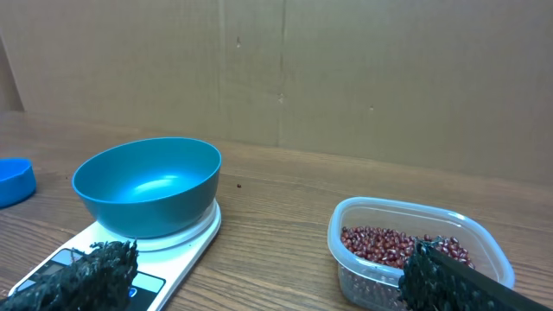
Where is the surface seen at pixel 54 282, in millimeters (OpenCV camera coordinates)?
(-49, 29, 62)

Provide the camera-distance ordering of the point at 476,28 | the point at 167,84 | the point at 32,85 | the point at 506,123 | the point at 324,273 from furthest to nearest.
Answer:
1. the point at 32,85
2. the point at 167,84
3. the point at 506,123
4. the point at 476,28
5. the point at 324,273

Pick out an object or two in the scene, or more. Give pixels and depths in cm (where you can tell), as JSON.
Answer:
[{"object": "brown cardboard wall", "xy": [346, 79], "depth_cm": 55.8}, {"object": "white scale", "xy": [151, 251], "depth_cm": 31.3}, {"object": "blue bowl", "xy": [148, 185], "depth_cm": 39.9}, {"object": "clear plastic tub", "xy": [369, 288]}]

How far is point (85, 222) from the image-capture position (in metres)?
0.393

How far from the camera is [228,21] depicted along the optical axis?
58.1 cm

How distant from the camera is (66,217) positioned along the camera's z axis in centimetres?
40.1

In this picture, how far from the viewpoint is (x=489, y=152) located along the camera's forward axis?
533 mm

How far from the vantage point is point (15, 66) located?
0.790 m

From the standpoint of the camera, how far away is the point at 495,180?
20.87 inches

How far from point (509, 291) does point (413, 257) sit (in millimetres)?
31

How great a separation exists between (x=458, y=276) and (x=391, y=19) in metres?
0.533

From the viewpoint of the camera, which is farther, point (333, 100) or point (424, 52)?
point (333, 100)

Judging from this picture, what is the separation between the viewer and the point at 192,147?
1.326 feet

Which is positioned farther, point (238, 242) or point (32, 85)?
point (32, 85)

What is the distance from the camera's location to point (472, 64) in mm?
489

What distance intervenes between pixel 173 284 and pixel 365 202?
22.7cm

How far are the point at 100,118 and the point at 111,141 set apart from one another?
0.538ft

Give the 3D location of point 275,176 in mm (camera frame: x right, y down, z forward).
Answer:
(2, 42, 526)
